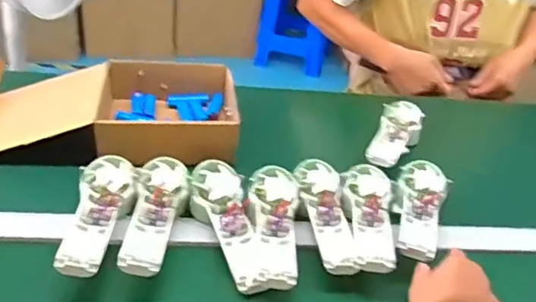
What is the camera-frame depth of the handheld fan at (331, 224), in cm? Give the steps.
Edge pixels: (311, 158), (346, 275)
Real span across the view ≈ 15.0 cm
Apparent span = √((346 - 311)² + (275 - 158)²) = 122 px
Focal length ≈ 550 px
Distance from the camera = focal length × real span / apparent span = 550 × 15.0 / 122 = 67.6 cm
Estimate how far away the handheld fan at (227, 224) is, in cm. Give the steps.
Edge pixels: (211, 159), (242, 293)
Real span across the view ≈ 16.3 cm
Apparent span = √((242 - 211)² + (293 - 159)²) = 138 px
Distance from the camera = focal length × real span / apparent span = 550 × 16.3 / 138 = 65.0 cm
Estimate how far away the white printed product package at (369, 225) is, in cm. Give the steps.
Edge pixels: (364, 164), (372, 272)
Real span across the view ≈ 13.3 cm
Apparent span = √((372 - 364)² + (272 - 164)²) = 108 px
Distance from the camera = focal length × real span / apparent span = 550 × 13.3 / 108 = 67.7 cm
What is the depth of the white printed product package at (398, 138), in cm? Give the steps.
Edge pixels: (408, 101), (383, 167)
Real span across the view ≈ 11.0 cm
Apparent span = √((408 - 383)² + (167 - 101)²) = 71 px
Distance from the camera = focal length × real span / apparent span = 550 × 11.0 / 71 = 85.2 cm
